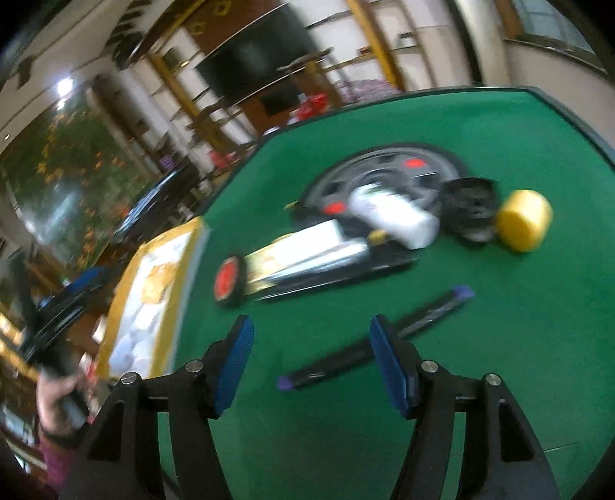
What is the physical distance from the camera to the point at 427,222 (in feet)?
0.562

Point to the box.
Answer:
(153,292)

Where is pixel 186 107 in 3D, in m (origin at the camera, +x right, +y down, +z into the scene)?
(-1.370, -1.759, 2.016)

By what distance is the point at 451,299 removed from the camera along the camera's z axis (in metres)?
0.143

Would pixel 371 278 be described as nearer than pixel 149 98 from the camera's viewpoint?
Yes

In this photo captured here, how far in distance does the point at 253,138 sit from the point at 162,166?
1357 millimetres

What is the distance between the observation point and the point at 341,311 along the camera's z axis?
0.606 ft

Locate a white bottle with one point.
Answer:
(396, 215)

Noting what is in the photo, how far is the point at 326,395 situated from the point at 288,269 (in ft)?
0.369

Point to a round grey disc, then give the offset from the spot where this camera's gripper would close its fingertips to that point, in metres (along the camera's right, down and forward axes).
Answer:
(384, 169), offset (0.096, -0.157, 0.148)

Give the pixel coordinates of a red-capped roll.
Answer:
(228, 280)

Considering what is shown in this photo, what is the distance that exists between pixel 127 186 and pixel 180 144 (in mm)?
887

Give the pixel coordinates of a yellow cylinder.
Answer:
[524,221]

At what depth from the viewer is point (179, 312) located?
27.6 centimetres

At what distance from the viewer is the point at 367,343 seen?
0.155 meters

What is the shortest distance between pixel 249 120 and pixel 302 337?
2574 millimetres

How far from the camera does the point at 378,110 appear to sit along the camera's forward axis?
438 millimetres

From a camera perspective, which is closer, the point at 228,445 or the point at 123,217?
the point at 228,445

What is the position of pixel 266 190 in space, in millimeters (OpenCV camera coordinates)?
(-72, -127, 401)

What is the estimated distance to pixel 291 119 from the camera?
1.930 m

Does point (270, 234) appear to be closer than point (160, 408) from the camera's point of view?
No

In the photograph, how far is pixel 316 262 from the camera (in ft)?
0.668
